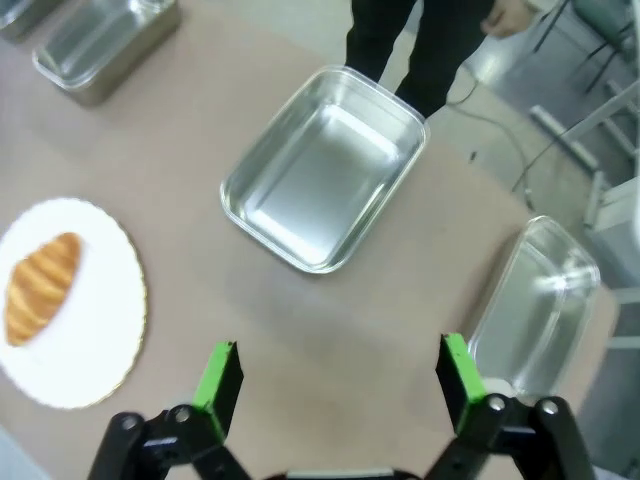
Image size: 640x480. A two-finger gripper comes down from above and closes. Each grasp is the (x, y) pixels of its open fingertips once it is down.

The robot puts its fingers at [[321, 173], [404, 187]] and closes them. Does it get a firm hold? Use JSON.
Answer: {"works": true}

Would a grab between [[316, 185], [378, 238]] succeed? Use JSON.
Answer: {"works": true}

